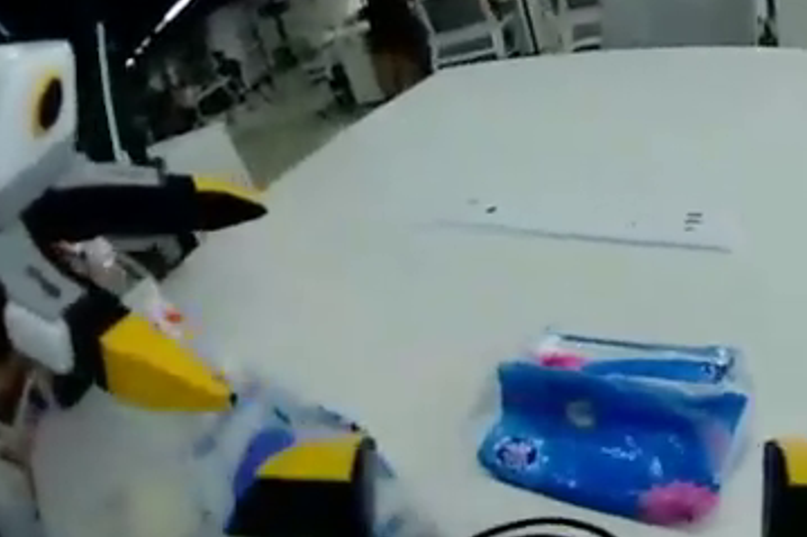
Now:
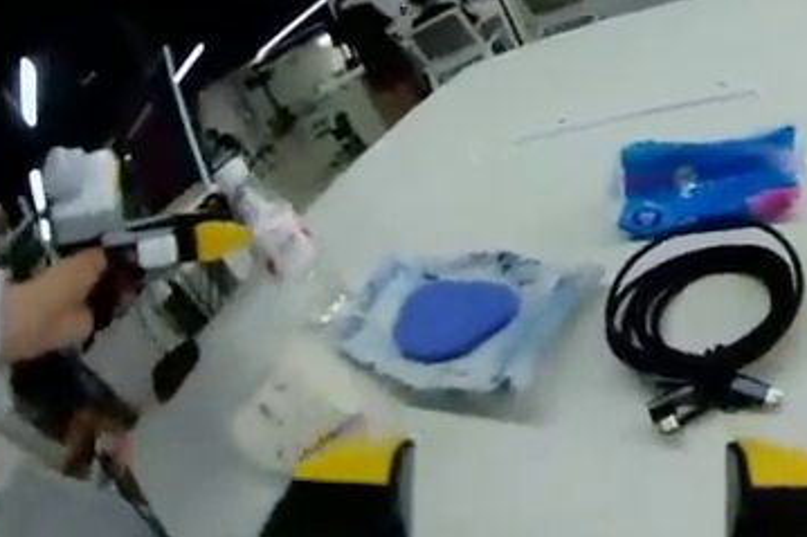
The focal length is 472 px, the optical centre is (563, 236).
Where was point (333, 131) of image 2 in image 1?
[329, 80]
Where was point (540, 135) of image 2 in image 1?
[464, 222]
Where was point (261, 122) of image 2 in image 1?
[266, 52]
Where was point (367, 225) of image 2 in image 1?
[265, 280]
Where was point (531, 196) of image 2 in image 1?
[417, 330]
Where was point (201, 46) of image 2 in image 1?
out of view
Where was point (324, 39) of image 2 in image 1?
out of view
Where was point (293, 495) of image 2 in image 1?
on the gripper
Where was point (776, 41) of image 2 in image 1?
[784, 156]
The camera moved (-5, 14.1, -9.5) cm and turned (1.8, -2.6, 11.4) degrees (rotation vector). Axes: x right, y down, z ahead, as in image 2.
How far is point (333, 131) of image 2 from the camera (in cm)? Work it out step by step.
Match in image 1: (329, 80)
Lens distortion: too large to triangulate
Depth ~ 443.9 cm
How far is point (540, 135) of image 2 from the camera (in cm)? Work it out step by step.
Match in image 1: (464, 222)
Lens distortion: small
Corrected for the turn = (464, 222) rotated by (-1.8, 2.6, -11.4) degrees = (487, 254)
Shift in y = 254 - 135 = 119 px
Pixels from centre = 254 - 236 = 18 px
Depth = (focal length * move down - pixels from centre * move ahead) / shift = (472 * 14.1 - 18 * (-9.5)) / 119 = (6655.2 - (-171)) / 119 = 6826.2 / 119 = 57.4 cm
